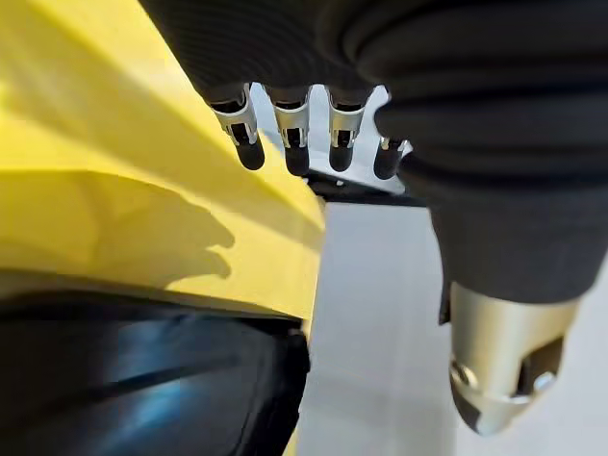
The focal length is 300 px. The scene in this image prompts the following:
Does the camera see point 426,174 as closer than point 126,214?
Yes

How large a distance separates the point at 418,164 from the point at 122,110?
0.695 ft

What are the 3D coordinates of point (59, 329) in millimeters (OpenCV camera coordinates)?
(-130, 54, 161)

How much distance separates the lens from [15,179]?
0.150 metres

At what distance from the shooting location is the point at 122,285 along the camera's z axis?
197mm

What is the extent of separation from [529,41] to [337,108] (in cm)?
11.7

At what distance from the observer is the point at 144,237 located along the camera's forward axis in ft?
0.698

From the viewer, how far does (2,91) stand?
0.147 metres

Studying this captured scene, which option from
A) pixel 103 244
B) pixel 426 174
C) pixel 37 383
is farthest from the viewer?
pixel 103 244

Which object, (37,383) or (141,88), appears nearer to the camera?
(37,383)

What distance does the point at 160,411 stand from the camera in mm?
205

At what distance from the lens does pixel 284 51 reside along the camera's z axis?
0.248 feet

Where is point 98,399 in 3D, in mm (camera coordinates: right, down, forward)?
(-121, 101, 174)

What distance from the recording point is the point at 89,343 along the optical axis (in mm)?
174

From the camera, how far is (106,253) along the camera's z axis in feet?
0.616

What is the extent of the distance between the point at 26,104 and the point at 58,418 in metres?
0.163

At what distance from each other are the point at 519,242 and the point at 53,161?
209 millimetres

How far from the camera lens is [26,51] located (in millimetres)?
157

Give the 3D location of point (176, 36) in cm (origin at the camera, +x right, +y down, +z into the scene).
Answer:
(-3.2, -4.9, 8.0)

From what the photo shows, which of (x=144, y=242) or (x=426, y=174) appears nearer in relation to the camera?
(x=426, y=174)

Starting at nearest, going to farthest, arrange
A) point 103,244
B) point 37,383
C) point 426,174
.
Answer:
1. point 426,174
2. point 37,383
3. point 103,244

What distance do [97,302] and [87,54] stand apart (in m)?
0.147
